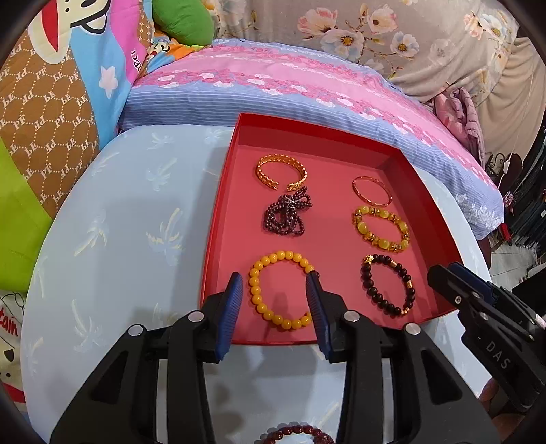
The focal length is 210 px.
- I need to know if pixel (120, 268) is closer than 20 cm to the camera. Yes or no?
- yes
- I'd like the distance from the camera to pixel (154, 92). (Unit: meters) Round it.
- Its depth is about 0.28 m.
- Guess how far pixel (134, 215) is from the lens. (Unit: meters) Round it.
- Around 0.17 m.
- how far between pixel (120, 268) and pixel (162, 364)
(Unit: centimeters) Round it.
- They're about 9 cm apart.
